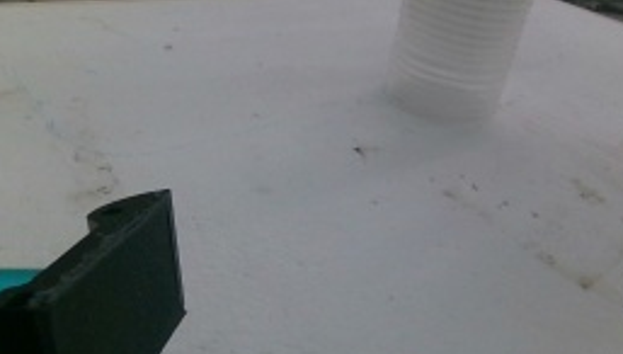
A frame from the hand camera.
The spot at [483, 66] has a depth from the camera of 11.2in.
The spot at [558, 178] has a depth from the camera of 10.5in.
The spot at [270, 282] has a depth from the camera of 7.0in.
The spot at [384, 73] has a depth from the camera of 14.3in.
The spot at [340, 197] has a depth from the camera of 9.0in.
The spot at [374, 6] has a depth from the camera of 20.4in.
